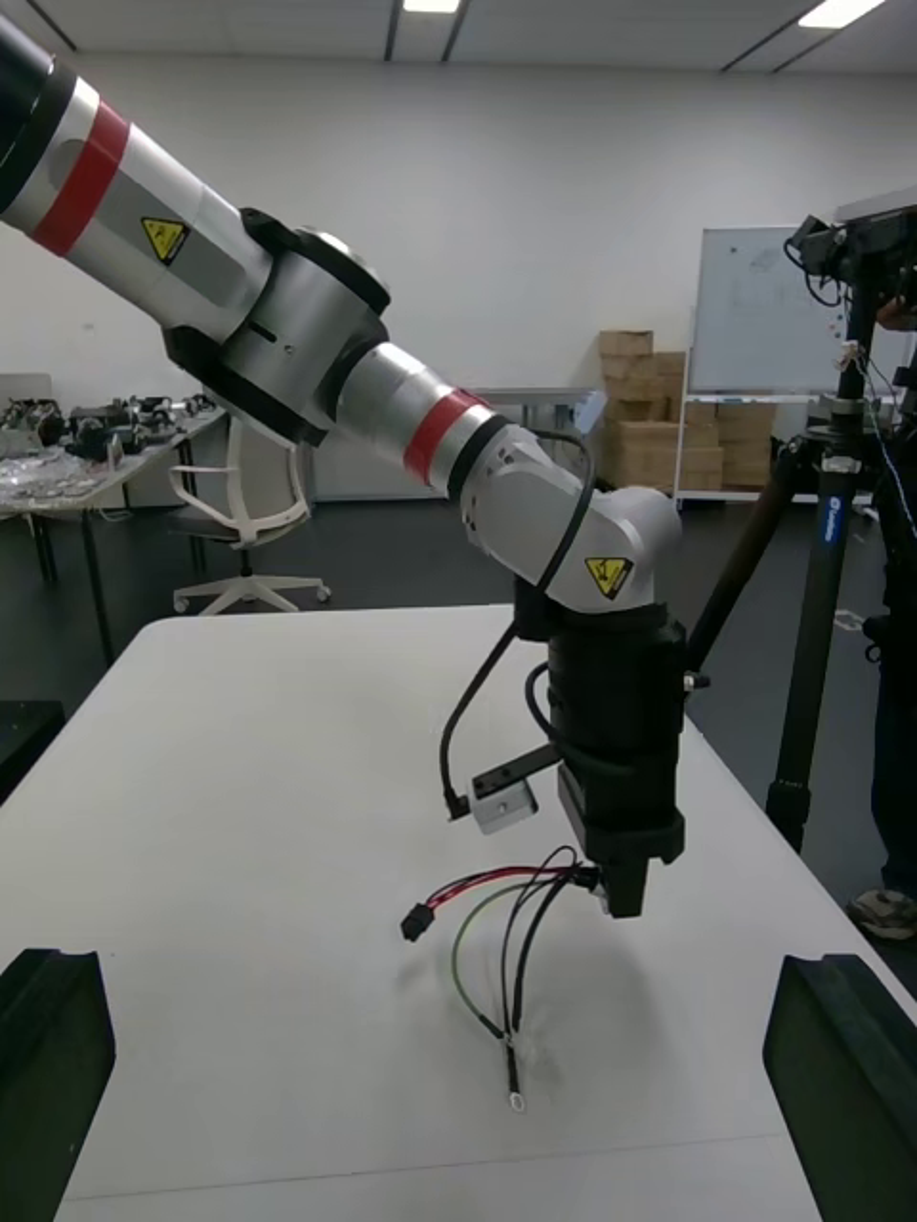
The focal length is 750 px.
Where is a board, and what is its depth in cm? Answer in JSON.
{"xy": [753, 316], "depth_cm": 424.4}
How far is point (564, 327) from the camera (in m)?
5.03
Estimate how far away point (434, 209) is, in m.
4.74
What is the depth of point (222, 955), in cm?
53.9
